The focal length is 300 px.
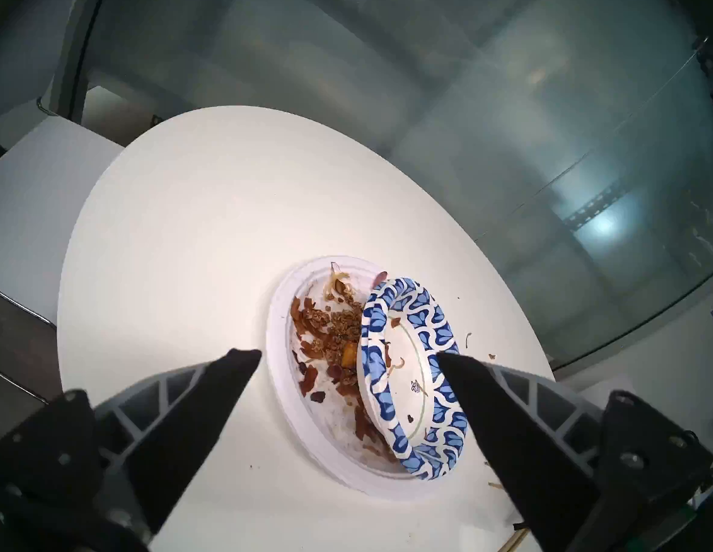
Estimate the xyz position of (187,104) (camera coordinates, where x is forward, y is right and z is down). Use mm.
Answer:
(770, -490, -501)

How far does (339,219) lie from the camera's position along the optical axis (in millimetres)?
445

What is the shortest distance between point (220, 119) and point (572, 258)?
4.270 ft

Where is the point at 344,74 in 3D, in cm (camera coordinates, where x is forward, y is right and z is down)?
(72.6, -3.1, -52.9)

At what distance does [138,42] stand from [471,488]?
1174 mm

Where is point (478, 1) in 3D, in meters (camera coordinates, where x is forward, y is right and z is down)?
(0.577, 0.292, -0.653)

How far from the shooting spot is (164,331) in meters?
0.20

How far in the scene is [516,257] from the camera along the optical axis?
113.3cm

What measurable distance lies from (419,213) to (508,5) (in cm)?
56.3

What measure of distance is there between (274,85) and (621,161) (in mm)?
1081

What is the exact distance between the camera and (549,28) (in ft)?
1.94

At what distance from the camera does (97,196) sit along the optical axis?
0.22 meters

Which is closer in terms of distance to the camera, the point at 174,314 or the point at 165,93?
the point at 174,314

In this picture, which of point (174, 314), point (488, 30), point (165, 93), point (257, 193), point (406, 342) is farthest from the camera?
point (165, 93)

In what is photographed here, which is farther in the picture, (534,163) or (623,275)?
(623,275)

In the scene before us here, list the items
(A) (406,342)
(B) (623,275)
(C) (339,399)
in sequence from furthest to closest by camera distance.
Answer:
(B) (623,275)
(A) (406,342)
(C) (339,399)

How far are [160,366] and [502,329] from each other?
61.3 centimetres

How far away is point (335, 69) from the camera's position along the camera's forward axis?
2.354 ft

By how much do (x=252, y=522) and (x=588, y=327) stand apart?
72.60 inches

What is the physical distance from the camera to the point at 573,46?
1.989 ft

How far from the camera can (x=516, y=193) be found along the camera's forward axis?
0.93m

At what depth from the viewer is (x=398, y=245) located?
0.52 metres
